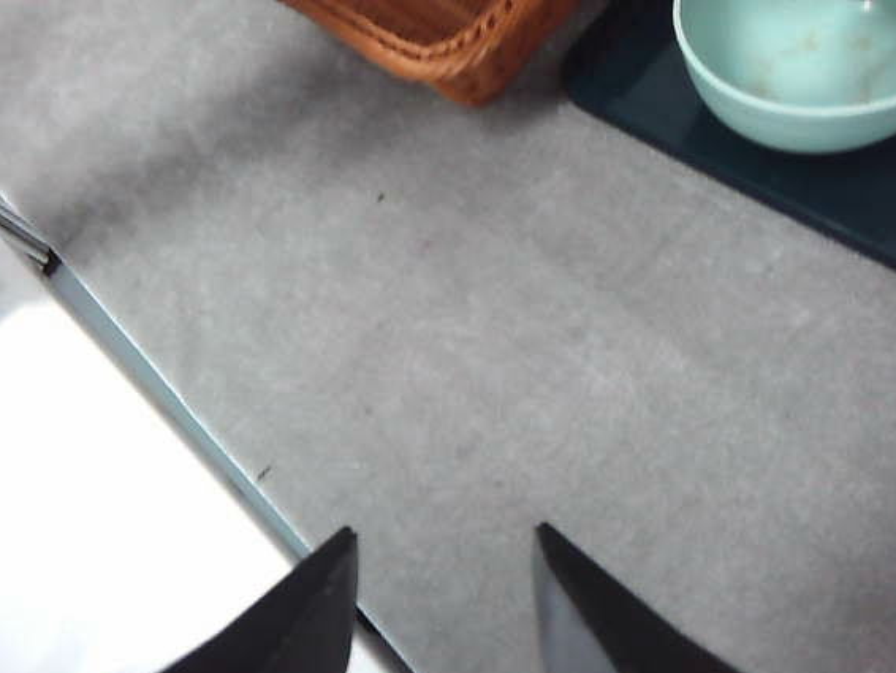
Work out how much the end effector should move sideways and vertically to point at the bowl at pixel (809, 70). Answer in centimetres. About 16.8cm right and 8.5cm up.
